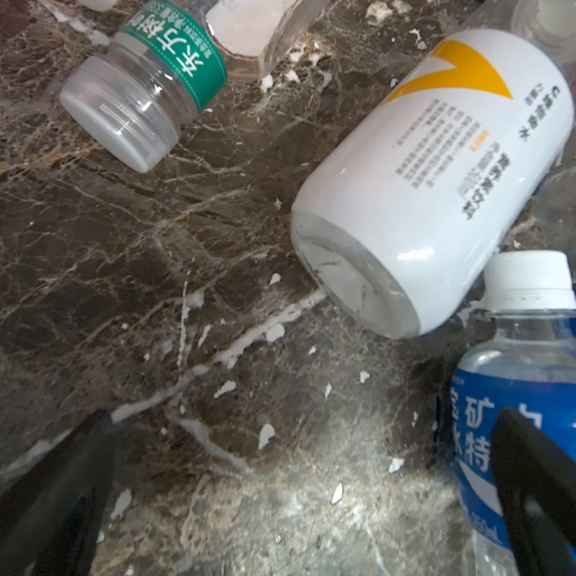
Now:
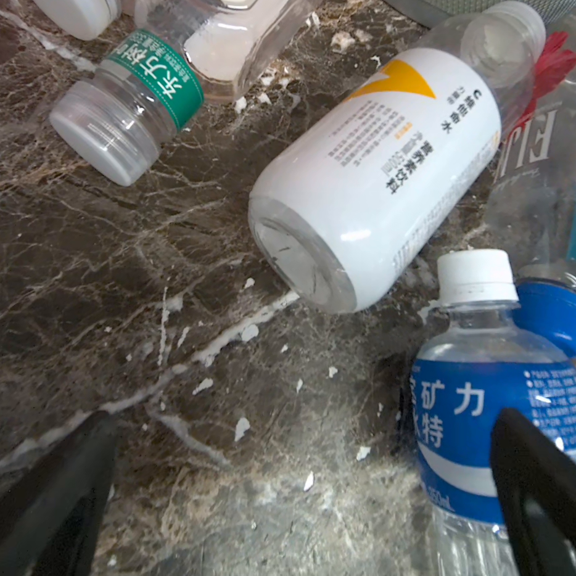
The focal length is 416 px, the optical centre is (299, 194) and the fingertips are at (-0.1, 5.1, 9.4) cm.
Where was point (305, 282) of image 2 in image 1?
[352, 298]
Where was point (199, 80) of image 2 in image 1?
[222, 55]
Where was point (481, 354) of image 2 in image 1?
[535, 371]
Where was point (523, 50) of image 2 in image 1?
out of view
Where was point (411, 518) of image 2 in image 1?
[446, 536]
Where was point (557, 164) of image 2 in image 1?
out of view
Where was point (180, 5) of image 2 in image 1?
out of view
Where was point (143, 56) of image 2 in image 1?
[160, 28]
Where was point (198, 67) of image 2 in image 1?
[221, 41]
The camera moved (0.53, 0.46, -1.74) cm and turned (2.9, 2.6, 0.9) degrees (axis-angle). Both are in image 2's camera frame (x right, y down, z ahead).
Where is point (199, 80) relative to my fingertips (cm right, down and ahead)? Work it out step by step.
In image 1: (222, 55)
Lens distortion: small
With the camera's turn undone = (222, 55) rotated by (-2.9, -2.6, -0.9) degrees = (202, 78)
Shift in x = 202 - 199 = 3 px, too small to triangulate
Depth by eye ~ 17.9 cm
Right of the camera ~ -4.3 cm
Down from the camera ~ -4.6 cm
From the fingertips = (right, down, depth) - fingertips = (-4.3, -4.6, 17.9) - (-0.1, 5.1, 9.4) = (-4.2, -9.7, 8.5) cm
Is that point where the fingertips would close? no
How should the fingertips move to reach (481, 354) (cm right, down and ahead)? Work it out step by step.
In image 1: (535, 371)
Lens distortion: small
With the camera's turn undone = (535, 371) rotated by (-2.9, -2.6, -0.9) degrees = (519, 388)
Shift in x = 519 - 481 = 38 px
Pixels from centre = 519 - 299 = 220 px
Depth = (focal length * move right - pixels from centre * move ahead) / shift = (416 * 0.53 - 220 * (-1.74)) / 38 = (220.48 - (-382.8)) / 38 = 603.28 / 38 = 15.9 cm
Right of the camera ~ 7.0 cm
Down from the camera ~ 5.8 cm
From the fingertips = (right, down, depth) - fingertips = (7.0, 5.8, 15.9) - (-0.1, 5.1, 9.4) = (7.1, 0.7, 6.5) cm
Is that point where the fingertips would close? no
